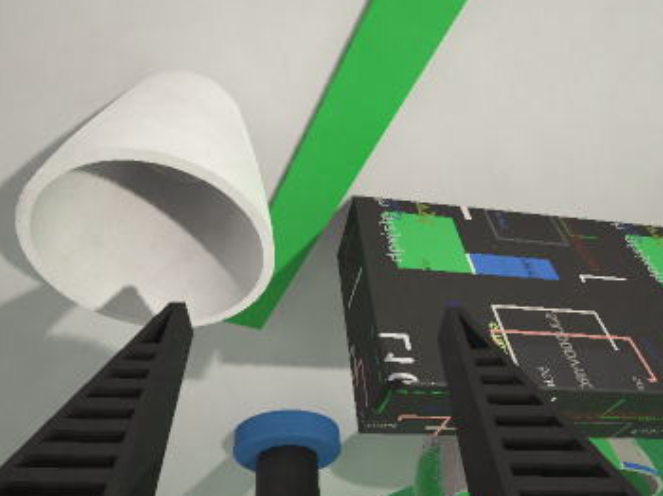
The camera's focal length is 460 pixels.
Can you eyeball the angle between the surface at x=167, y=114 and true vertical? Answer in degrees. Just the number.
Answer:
9
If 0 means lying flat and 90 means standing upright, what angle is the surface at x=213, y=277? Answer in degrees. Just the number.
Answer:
82
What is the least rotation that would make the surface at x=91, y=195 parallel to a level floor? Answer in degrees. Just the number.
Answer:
80
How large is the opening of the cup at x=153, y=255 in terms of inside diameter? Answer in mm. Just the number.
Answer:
63
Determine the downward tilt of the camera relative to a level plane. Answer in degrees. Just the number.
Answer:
46
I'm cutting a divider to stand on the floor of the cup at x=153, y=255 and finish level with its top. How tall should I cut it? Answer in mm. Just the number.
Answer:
64
